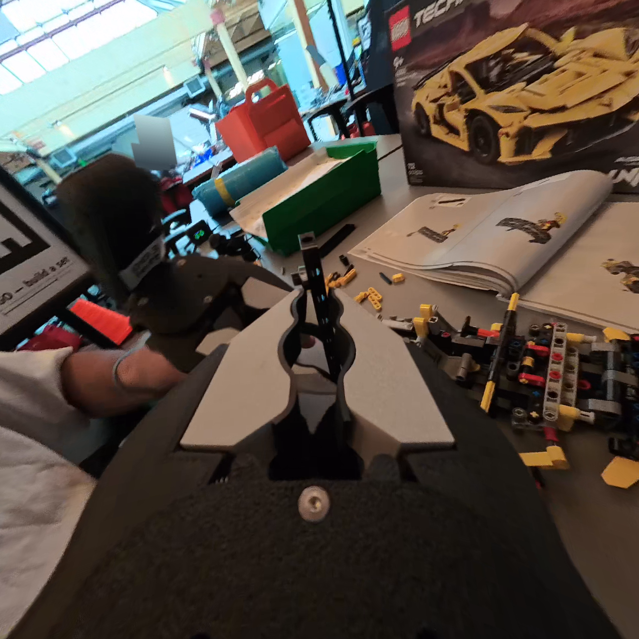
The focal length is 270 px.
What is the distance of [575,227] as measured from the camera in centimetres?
28.6

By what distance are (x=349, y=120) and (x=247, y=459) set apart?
4341 mm

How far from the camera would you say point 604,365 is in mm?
185

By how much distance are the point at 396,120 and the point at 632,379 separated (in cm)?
122.8

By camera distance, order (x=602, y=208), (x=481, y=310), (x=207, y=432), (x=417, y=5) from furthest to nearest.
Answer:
(x=417, y=5) > (x=602, y=208) > (x=481, y=310) > (x=207, y=432)

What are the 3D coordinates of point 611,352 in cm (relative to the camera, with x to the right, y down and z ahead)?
(19.9, 2.3, 18.3)

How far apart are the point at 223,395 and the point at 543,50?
48.0cm

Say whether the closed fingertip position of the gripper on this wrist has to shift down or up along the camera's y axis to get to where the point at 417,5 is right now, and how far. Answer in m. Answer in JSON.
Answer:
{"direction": "up", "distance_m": 0.421}

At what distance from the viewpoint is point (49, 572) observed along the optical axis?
0.197 meters

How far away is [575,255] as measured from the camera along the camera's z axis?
0.278 metres

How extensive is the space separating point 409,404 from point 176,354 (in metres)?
0.155

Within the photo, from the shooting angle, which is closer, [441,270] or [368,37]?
[441,270]

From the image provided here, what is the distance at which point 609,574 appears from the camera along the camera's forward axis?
13.8 centimetres

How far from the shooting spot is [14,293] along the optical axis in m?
0.444

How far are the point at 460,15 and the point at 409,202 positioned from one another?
23.9cm

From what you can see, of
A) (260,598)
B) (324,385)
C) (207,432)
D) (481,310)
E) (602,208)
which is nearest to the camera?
(260,598)

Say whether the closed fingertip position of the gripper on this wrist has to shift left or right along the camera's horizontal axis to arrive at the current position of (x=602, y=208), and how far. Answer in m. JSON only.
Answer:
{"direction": "right", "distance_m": 0.327}

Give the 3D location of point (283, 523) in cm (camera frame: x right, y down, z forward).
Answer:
(-0.6, 3.6, 4.7)

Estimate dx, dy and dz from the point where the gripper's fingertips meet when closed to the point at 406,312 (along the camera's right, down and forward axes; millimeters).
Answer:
(106, 6, 170)

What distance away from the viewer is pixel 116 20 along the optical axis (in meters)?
4.233

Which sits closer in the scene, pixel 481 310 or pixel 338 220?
pixel 481 310

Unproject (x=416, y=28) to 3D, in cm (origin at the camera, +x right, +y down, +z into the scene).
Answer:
(14.1, -42.1, 38.8)

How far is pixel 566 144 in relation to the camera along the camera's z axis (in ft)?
1.083

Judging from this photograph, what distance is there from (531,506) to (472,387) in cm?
18.9

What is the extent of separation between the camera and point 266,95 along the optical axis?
123.4 cm

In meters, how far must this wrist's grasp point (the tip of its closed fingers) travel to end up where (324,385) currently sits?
0.063

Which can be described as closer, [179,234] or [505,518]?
[505,518]
